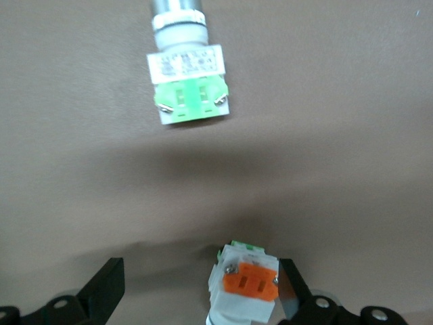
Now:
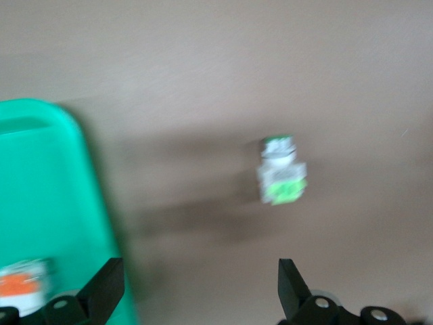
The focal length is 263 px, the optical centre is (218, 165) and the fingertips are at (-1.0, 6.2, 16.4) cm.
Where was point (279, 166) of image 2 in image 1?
[175, 45]
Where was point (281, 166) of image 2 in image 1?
[179, 46]
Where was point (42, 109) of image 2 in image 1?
out of view
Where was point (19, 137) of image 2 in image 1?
out of view
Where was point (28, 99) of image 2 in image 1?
out of view
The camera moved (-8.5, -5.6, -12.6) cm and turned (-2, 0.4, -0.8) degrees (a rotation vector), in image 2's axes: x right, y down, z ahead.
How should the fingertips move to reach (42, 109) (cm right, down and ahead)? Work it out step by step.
Match in image 1: out of view, so can't triangulate
Depth: about 21.2 cm
Right of the camera: about -14.4 cm
Down from the camera: about -4.6 cm
Offset = (right, down, depth) - fingertips = (-14.4, -4.6, 21.2) - (-1.0, 6.2, 16.4) = (-13.4, -10.8, 4.8) cm
If I closed now, would that point be between the fingertips? no
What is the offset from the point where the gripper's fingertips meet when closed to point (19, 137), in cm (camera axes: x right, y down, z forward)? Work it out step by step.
Match in image 1: out of view, so can't triangulate
Depth: about 24.0 cm
Right of the camera: about -18.4 cm
Down from the camera: about -2.6 cm
Offset = (right, down, depth) - fingertips = (-18.4, -2.6, 24.0) - (-1.0, 6.2, 16.4) = (-17.4, -8.8, 7.6) cm
If I closed now, would that point be between the fingertips? no
